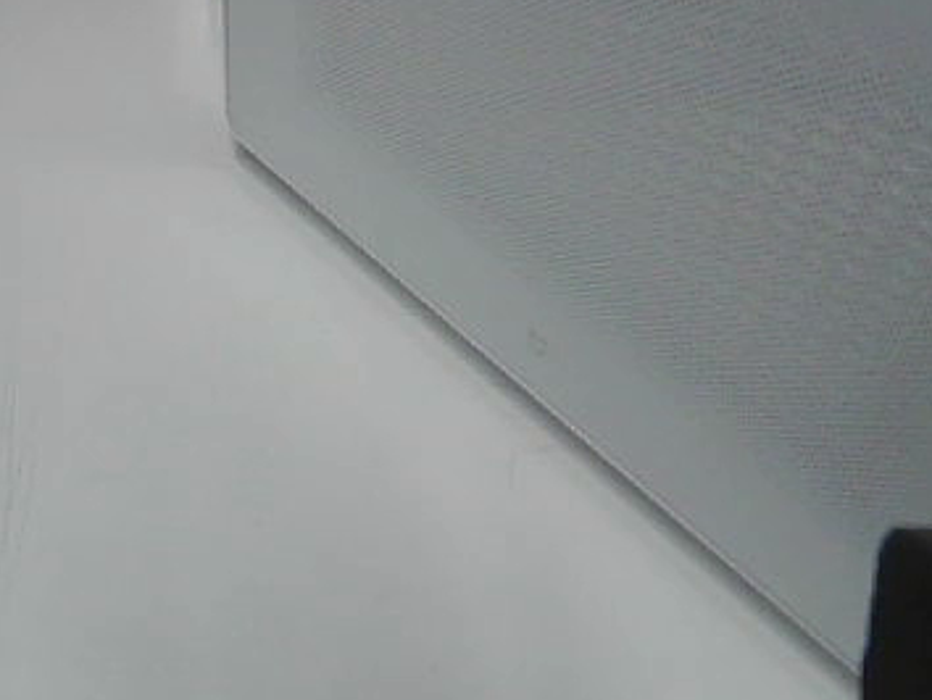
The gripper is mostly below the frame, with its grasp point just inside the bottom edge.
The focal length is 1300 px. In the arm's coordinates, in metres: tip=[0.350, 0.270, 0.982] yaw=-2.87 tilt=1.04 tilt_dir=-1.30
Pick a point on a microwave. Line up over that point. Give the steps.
Microwave: at (701, 148)
Where the gripper would land: below the image
Error right in the image ≈ 0.096 m
Error up in the image ≈ 0.198 m
Image right, in the arm's axes = (cos(yaw), sin(yaw)) = (cos(-2.87), sin(-2.87)) = (-0.963, -0.268)
Image up, in the arm's axes = (-sin(yaw), cos(yaw)) = (0.268, -0.963)
Move = error right × image right + error up × image up = 0.096 × (-0.963, -0.268) + 0.198 × (0.268, -0.963) = (-0.039, -0.216) m
New position = tip + move = (0.350, 0.270) + (-0.039, -0.216) = (0.311, 0.054) m
Distance to move = √((-0.039)² + (-0.216)²) = 0.219 m
Lined up before the move (within 0.02 m)? 0.219 ≥ 0.02, so no
